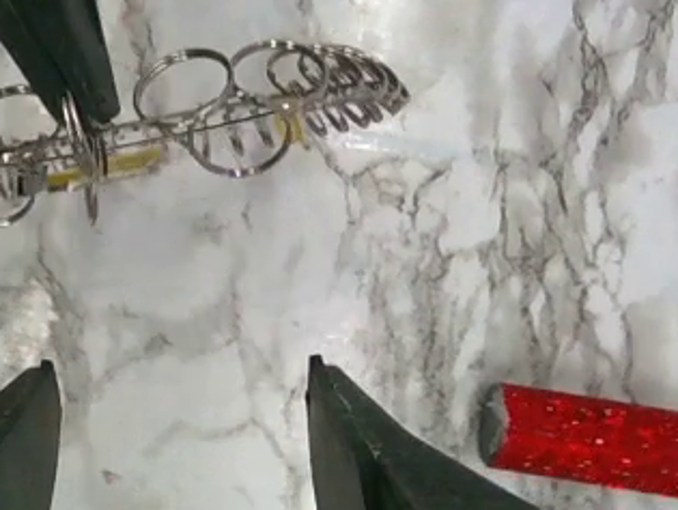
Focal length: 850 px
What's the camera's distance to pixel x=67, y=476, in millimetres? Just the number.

396

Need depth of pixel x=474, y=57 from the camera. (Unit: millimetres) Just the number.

401

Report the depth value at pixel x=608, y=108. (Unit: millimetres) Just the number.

409

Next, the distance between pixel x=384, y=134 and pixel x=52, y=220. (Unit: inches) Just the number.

6.3

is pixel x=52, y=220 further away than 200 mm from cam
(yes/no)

Yes.

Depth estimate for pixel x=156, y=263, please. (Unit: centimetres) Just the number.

39.3

